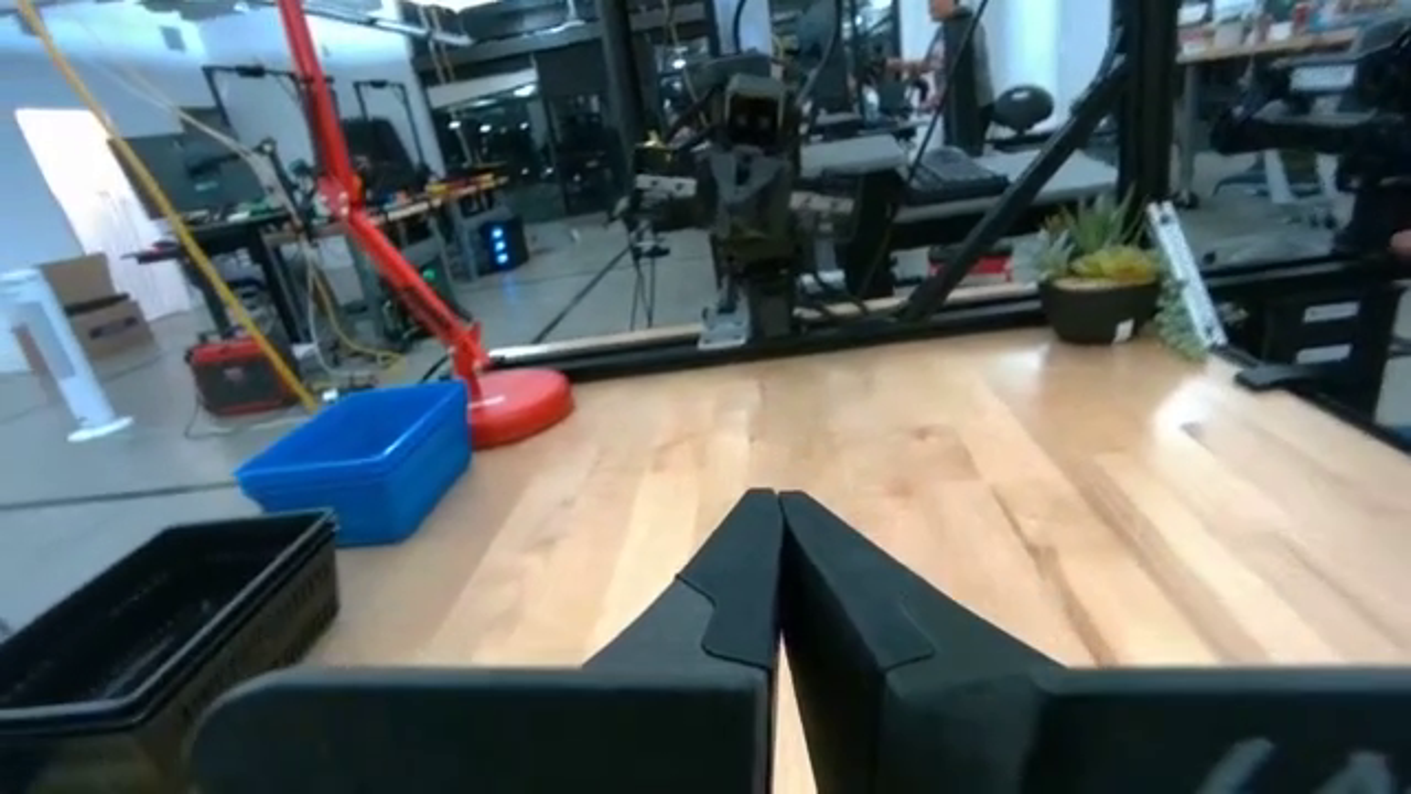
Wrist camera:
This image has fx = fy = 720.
Tell me if the blue basket @ [360, 481] would slide into a 10 centimetres opening without touching the sides. no
Distance from camera: which is greater, the blue basket @ [360, 481] or the black basket @ [111, 676]? the blue basket
